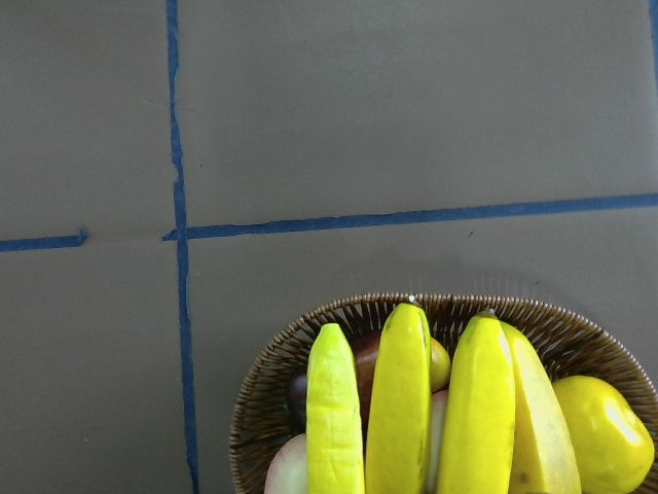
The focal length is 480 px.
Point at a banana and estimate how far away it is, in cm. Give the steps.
Location: (334, 439)
Opposite edges: (306, 409), (359, 408)
Span in the image = sqrt((359 - 306)**2 + (409 - 408)**2) = 53 px
Real span ~ 3.3 cm
Depth = focal length * real span / span in the image = 480 * 3.3 / 53 = 29.9 cm
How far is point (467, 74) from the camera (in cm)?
39.2
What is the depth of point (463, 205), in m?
0.39
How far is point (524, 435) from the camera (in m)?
0.29
